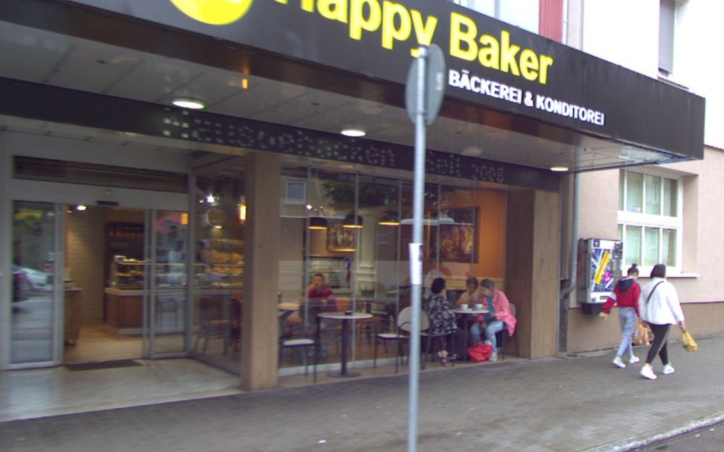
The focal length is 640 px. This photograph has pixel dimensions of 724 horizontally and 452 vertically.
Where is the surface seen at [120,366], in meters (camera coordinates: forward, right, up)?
(8.68, -3.14, -1.80)

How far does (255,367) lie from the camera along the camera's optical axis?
23.8 feet

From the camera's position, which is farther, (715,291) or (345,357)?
(715,291)

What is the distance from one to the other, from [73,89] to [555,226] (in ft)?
22.9

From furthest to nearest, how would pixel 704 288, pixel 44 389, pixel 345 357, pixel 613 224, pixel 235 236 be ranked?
pixel 235 236, pixel 704 288, pixel 613 224, pixel 345 357, pixel 44 389

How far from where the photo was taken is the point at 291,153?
757 centimetres

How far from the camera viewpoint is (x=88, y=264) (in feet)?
50.1

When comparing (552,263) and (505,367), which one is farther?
(552,263)

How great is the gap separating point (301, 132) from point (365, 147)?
88cm

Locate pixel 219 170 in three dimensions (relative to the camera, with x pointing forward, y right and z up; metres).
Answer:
(10.06, -2.13, 0.80)

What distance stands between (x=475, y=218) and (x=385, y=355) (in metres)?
3.27

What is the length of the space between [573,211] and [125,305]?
8.29 metres

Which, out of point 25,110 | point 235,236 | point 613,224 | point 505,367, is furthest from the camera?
point 235,236

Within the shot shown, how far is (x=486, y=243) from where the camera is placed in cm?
1135

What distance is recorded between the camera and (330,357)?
9.49 meters

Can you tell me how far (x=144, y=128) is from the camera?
6.55 m

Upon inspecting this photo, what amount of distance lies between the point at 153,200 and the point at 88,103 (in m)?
3.39

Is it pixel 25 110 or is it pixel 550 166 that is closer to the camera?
pixel 25 110

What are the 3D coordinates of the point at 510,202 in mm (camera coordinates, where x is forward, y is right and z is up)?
(10228, 2447, 361)

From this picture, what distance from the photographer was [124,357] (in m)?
9.35

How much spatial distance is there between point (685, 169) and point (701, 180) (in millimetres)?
508

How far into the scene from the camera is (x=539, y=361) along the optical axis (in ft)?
30.2

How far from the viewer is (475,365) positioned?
8.89 metres
